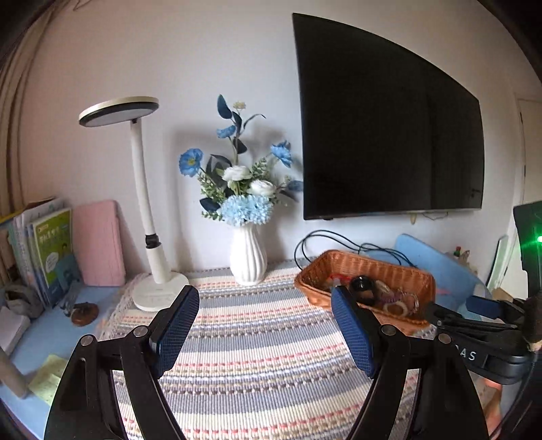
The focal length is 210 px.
Q1. camera to the pink folder distance pls
If it isn't there, say 'skip'.
A1. 47.5 cm from the camera.

